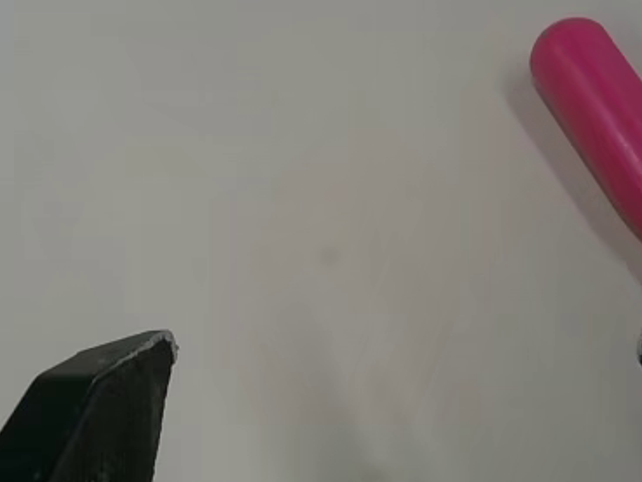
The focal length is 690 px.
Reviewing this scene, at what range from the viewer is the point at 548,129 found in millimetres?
199

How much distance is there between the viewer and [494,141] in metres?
0.200

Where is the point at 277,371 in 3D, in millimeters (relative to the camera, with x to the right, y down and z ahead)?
(-12, 36, 187)

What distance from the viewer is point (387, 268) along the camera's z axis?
192 mm

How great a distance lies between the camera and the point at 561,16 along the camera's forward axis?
21.1 centimetres

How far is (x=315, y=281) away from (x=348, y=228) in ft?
0.059

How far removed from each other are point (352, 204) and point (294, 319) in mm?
38

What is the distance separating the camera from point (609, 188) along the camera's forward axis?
181 mm

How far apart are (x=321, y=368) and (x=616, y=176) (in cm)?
9.3

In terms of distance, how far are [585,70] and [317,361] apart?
0.351 ft

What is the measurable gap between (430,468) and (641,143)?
10.0cm

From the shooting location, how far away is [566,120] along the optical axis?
18.9cm

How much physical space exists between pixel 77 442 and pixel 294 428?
12.0cm

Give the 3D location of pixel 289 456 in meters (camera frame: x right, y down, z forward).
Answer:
(-0.008, 0.057, 0.178)

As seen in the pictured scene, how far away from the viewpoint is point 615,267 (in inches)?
7.10

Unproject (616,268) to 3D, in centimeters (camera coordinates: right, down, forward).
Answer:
(7.9, 0.8, 18.0)

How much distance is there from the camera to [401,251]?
19.3 cm

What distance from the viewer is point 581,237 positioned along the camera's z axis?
0.185m
